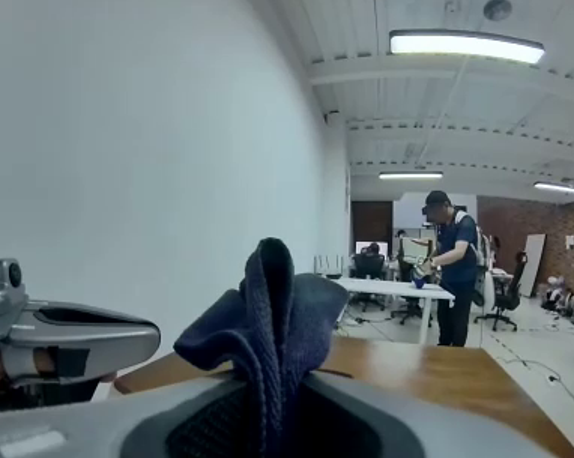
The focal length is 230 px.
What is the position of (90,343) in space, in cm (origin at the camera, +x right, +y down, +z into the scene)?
(-12.1, 6.7, 10.1)

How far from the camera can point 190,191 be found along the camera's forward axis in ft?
2.42

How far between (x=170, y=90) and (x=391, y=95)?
2300 mm

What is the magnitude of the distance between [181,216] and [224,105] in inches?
21.04

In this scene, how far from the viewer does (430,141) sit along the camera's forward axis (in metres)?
2.79

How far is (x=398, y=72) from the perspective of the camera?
1709mm

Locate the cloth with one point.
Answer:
(271,313)

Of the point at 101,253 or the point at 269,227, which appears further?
the point at 269,227

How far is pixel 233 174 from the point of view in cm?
97.3

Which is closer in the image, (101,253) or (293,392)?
(293,392)

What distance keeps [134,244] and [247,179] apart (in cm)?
64.2

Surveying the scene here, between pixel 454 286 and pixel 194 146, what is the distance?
188.5cm

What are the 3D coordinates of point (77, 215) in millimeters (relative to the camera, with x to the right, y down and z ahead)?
(-463, -44, 397)

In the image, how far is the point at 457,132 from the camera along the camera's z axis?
2.46 meters

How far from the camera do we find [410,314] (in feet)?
8.47

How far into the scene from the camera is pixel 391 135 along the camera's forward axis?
2.81 meters

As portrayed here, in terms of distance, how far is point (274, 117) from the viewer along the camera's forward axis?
1351 millimetres

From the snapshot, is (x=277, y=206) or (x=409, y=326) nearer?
(x=277, y=206)
